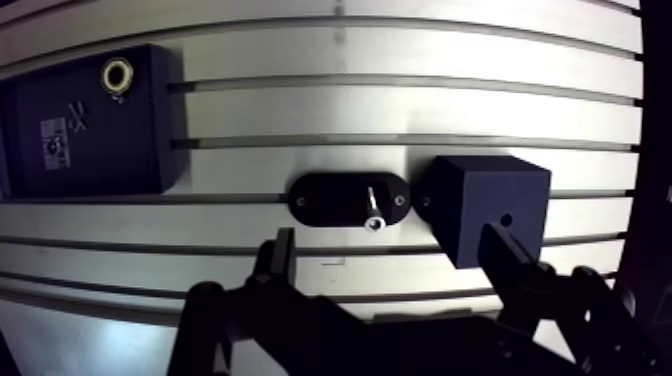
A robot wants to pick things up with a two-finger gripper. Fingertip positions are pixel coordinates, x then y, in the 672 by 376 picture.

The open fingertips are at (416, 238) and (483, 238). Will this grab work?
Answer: Yes

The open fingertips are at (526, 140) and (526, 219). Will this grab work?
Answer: No

